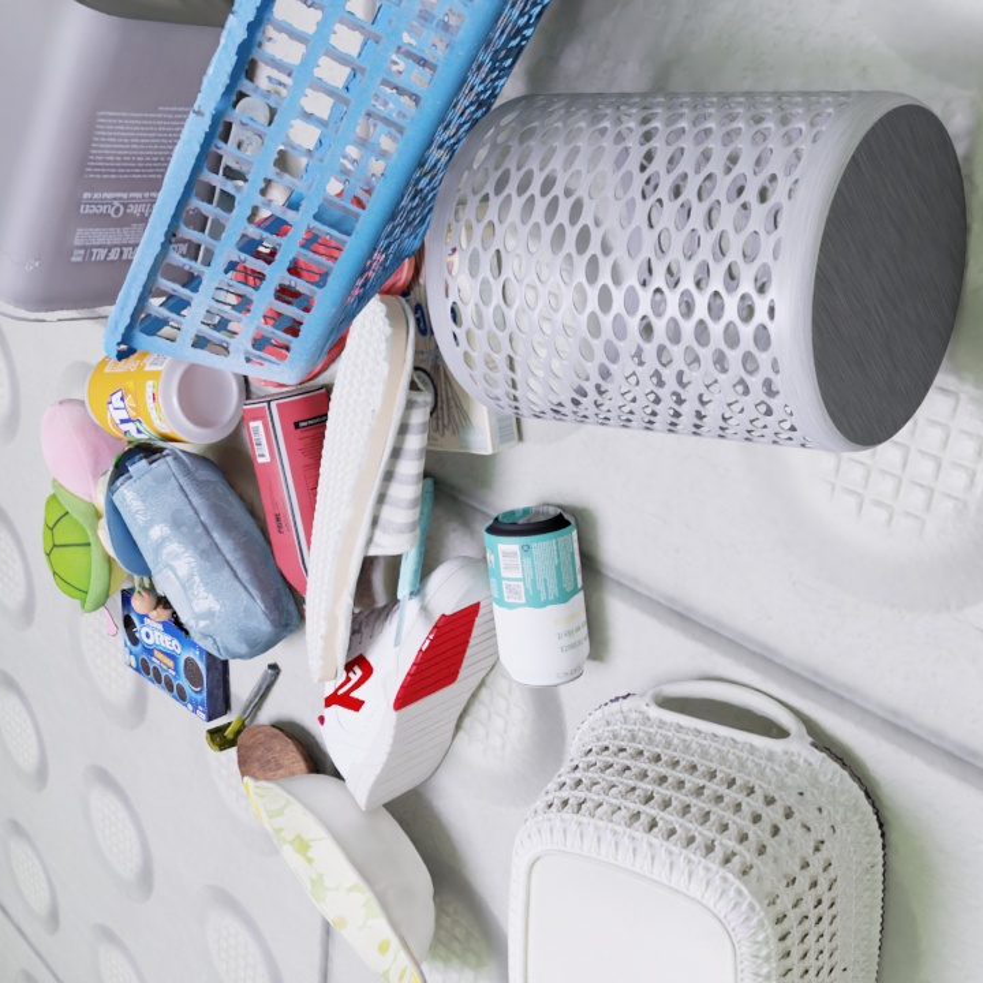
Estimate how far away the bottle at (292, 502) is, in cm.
91.3
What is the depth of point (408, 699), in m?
0.818
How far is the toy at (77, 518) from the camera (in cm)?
115.7
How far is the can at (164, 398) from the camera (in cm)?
101.5
